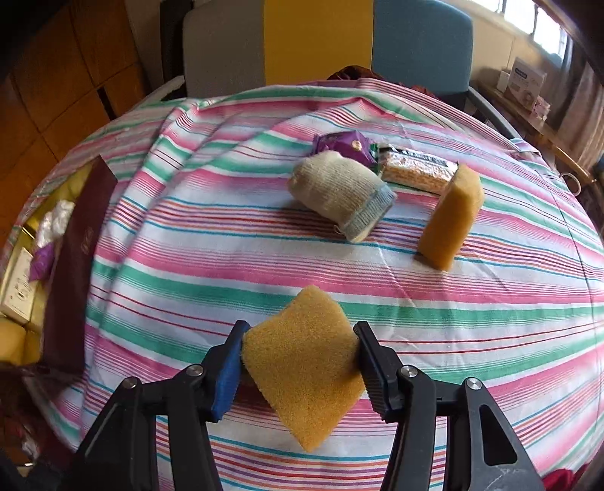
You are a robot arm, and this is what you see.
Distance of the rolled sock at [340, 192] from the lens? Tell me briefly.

Close to 15.4 cm.

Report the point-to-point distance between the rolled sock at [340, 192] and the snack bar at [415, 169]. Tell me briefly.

Around 10.1 cm, point to point.

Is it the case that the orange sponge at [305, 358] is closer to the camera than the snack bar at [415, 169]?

yes

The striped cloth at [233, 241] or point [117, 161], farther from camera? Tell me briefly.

Looks like point [117, 161].

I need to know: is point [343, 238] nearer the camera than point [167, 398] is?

no

